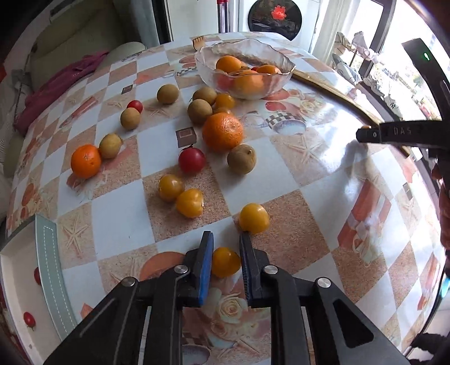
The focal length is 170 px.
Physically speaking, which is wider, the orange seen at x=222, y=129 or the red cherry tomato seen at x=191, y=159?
the orange

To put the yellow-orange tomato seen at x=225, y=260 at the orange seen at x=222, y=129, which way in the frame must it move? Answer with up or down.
up

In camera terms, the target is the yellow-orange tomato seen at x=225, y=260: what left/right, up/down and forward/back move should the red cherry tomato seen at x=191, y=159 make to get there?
right 2.8 centimetres; down 7.3 centimetres; back 2.8 centimetres

